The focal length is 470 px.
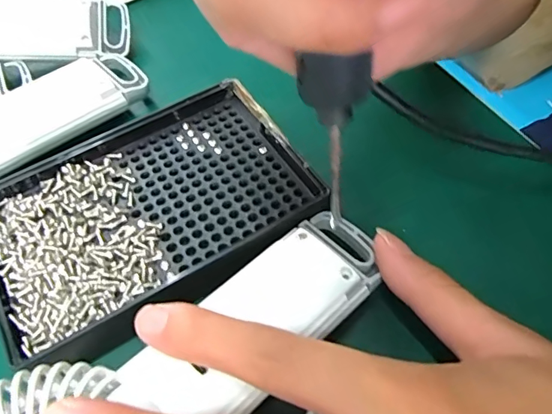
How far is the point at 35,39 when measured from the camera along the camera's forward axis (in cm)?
26.5

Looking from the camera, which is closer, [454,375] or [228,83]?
[454,375]

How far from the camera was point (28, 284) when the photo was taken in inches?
7.29

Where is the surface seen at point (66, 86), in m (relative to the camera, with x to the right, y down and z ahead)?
(-0.109, -0.063, 0.240)

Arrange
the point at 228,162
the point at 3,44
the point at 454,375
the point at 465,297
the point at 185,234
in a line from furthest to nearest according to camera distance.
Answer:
the point at 3,44 → the point at 228,162 → the point at 185,234 → the point at 465,297 → the point at 454,375

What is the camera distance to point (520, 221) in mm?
221

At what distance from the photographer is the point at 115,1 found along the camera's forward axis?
1.045ft

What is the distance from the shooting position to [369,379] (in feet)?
0.424

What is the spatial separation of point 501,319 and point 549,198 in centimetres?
9.6

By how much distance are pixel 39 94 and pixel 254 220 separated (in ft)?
0.438

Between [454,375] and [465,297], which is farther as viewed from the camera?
[465,297]

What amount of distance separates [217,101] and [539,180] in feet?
0.535

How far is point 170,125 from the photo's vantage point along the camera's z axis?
23.7 centimetres

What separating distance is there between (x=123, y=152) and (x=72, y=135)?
0.033 m

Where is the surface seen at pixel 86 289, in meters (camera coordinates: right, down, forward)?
(-0.075, 0.033, 0.184)

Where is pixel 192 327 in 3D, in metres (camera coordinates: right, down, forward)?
(-0.026, 0.038, 0.148)

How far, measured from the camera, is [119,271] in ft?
0.617

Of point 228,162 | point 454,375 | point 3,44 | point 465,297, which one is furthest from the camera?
point 3,44

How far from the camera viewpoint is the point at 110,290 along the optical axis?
0.183 meters

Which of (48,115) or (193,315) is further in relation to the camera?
(48,115)

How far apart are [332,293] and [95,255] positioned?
99 mm

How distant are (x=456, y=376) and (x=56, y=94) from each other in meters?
0.221

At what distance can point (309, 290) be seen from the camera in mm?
174
